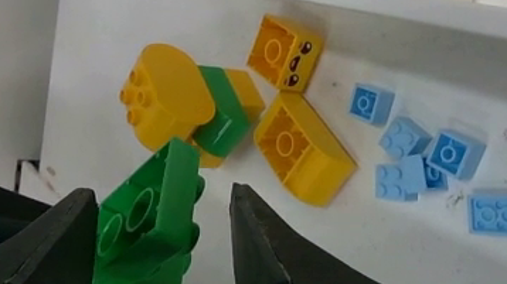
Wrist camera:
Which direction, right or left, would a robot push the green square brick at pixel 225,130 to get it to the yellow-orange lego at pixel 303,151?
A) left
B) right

B

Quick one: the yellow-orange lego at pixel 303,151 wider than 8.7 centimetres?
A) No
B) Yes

A

